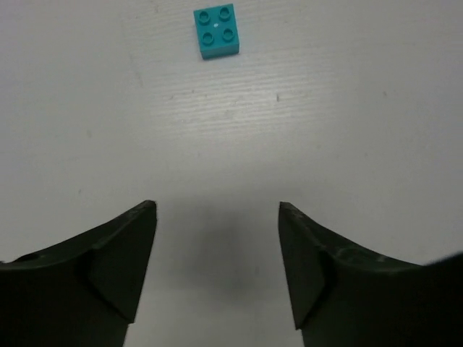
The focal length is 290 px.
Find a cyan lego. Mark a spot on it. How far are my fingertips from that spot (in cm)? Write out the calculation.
Where the fingertips would meet: at (215, 208), depth ≈ 14.9 cm
Cyan lego: at (215, 22), depth ≈ 22.2 cm
Ahead = object depth − fingertip depth = 22.2 − 14.9 = 7.3 cm
Right of the fingertips ≈ -0.3 cm
Down from the fingertips ≈ -13.8 cm
Distance = √(ahead² + right² + down²) = √(7.3² + (-0.3)² + (-13.8)²) = 15.6 cm
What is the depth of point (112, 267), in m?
0.095
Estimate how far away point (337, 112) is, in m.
0.243
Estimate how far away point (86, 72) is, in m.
0.247
